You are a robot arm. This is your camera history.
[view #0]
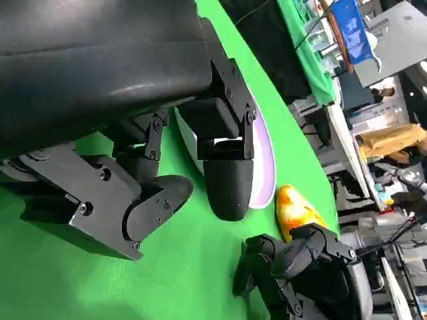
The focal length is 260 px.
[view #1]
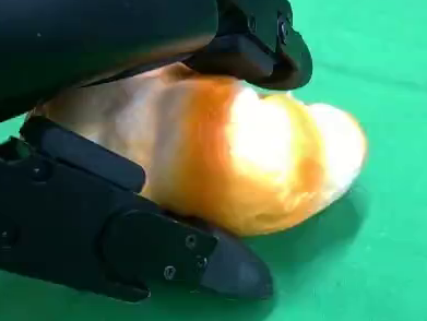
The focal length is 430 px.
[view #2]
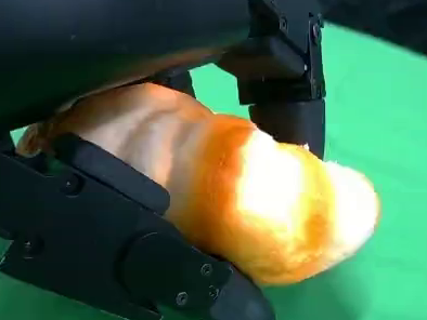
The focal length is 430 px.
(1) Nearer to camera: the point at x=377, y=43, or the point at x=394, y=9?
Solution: the point at x=377, y=43
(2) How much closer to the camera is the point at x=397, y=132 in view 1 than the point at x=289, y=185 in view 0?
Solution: 204 mm
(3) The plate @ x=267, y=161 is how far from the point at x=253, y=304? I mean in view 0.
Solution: 185 mm
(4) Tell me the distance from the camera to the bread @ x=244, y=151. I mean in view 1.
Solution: 107 mm
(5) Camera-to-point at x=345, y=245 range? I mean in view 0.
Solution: 233 mm
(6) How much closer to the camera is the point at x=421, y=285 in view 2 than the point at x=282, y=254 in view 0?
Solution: 39 mm
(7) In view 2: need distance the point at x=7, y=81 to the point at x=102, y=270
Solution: 42 mm
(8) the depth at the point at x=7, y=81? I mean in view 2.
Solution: 61 mm
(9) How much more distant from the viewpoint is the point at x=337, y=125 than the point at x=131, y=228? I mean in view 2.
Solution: 195 mm
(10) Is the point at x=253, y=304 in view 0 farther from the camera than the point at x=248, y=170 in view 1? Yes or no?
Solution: yes
